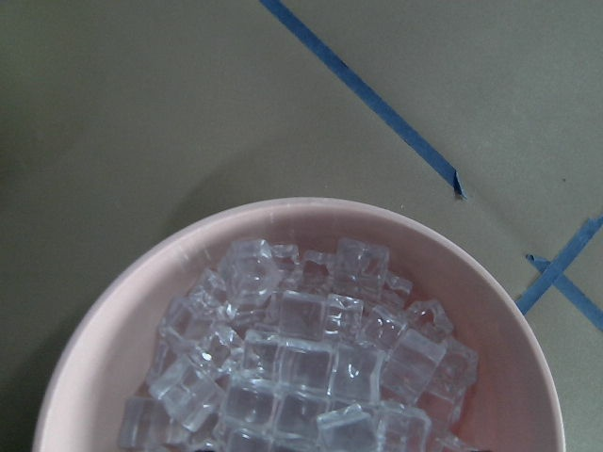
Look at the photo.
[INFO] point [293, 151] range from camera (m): 0.278
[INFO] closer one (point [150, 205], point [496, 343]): point [496, 343]
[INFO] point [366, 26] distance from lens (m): 0.290
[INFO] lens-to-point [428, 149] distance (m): 0.285
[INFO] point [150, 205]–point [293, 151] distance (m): 0.095
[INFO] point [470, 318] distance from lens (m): 0.203
